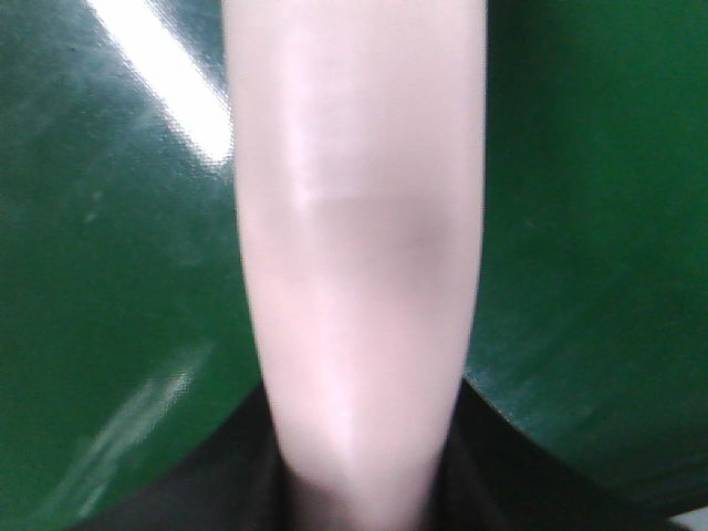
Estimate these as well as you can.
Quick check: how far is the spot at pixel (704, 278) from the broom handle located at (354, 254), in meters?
0.142 meters

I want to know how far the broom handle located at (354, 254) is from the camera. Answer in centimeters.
7.5 centimeters

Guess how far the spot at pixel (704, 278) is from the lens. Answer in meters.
0.168 meters

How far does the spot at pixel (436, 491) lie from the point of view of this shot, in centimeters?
8.8 centimeters

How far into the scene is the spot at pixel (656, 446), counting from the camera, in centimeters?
18.2 centimeters

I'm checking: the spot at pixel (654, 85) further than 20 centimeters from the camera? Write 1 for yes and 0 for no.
0

